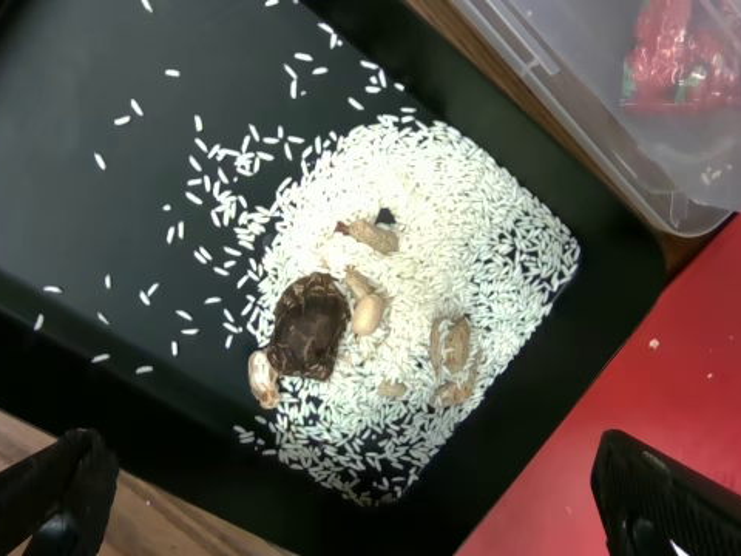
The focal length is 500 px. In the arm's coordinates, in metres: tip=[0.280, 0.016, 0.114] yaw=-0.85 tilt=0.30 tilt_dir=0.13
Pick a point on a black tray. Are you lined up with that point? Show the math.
Black tray: at (162, 416)
Going straight down, the gripper lands at: (307, 317)
Offset right in the picture ~ -0.059 m
Offset up in the picture ~ -0.048 m
Picture right, in the arm's axes = (cos(yaw), sin(yaw)) = (cos(-0.85), sin(-0.85)) = (0.660, -0.751)
Picture up, in the arm's axes = (-sin(yaw), cos(yaw)) = (0.751, 0.660)
Move = offset right * picture right + offset up * picture up = -0.059 * (0.660, -0.751) + (-0.048) * (0.751, 0.660) = (-0.075, 0.013) m
New position = tip + move = (0.280, 0.016) + (-0.075, 0.013) = (0.205, 0.029) m
Length of the move = sqrt((-0.075)**2 + 0.013**2) = 0.076 m
Lined up (within 0.02 m)? 0.076 >= 0.02, so no
